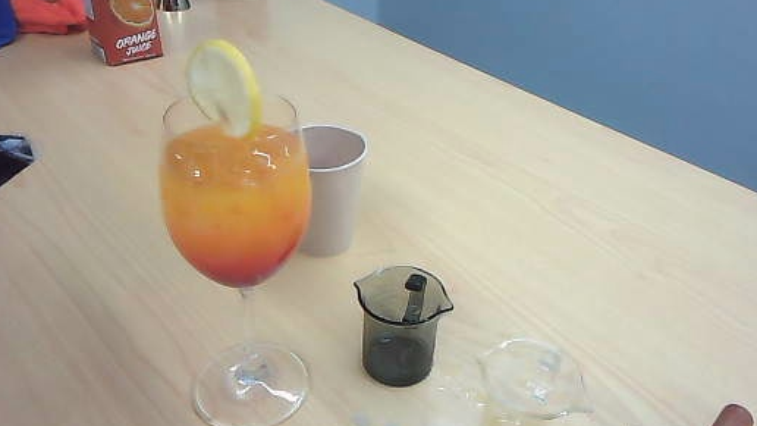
The lemon slice located at (220,77) has a width of four centimetres.
From the lens, the lemon slice located at (220,77) is about thirty-five centimetres away.
